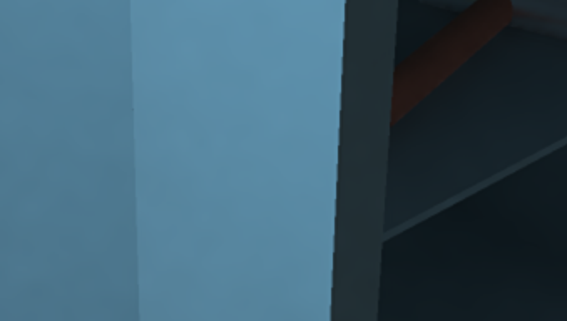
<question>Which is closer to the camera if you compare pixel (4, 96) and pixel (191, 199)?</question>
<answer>Pixel (191, 199).</answer>
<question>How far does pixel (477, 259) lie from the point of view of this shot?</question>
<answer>Approximately 107.2cm.</answer>
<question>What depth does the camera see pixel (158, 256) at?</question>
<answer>Approximately 60.4cm.</answer>
